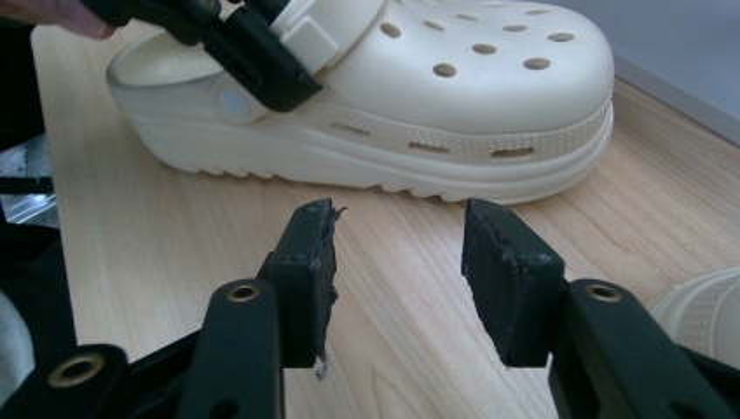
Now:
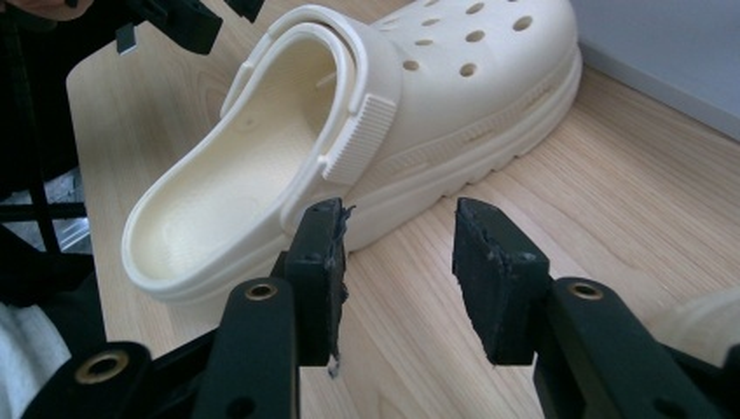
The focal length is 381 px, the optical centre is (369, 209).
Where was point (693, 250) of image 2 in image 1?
[683, 236]
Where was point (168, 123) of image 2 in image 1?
hidden
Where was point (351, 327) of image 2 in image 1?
[345, 302]
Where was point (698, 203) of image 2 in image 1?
[688, 193]
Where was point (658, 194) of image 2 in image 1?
[651, 183]
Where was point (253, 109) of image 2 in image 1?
hidden
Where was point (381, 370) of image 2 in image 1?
[375, 346]
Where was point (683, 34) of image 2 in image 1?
[676, 34]
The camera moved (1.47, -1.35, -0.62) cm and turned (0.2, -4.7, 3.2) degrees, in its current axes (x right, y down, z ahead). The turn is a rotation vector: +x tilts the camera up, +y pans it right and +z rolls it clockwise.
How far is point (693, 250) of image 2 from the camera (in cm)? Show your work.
Match in image 1: (683, 236)
Lens distortion: small
With the camera's turn undone = (683, 236) rotated by (-0.2, 4.7, -3.2) degrees = (741, 220)
Disparity in x = 741 − 693 = 48 px
Pixels from centre = 741 − 369 = 372 px
Depth = (focal length × move right − pixels from centre × move ahead) / disparity = (381 × 1.47 − 372 × (-0.62)) / 48 = (560.07 − (-230.64)) / 48 = 790.71 / 48 = 16.5 cm
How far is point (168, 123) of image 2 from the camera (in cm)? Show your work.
Match in image 1: hidden, so can't triangulate
Estimated depth ≈ 31.2 cm
